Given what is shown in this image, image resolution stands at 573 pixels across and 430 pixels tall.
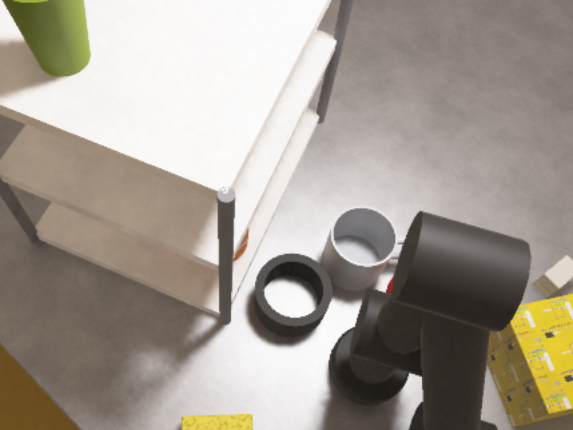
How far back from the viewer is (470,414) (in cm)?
59.1

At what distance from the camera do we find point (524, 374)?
2.367ft

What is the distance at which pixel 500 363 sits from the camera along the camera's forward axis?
771 mm

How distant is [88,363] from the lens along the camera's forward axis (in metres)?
0.753

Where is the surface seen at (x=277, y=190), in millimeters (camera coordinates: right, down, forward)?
(-16, -35, 878)

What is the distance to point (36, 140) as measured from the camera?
2.279 feet

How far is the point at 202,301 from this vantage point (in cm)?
78.9

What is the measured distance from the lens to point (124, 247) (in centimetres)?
81.3

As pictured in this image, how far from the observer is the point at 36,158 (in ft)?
2.243

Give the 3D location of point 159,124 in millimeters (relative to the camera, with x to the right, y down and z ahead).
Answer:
(-112, -79, 529)

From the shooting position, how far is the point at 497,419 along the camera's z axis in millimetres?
773

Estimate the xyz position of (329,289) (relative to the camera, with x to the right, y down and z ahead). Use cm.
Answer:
(5.2, 9.5, 78.1)
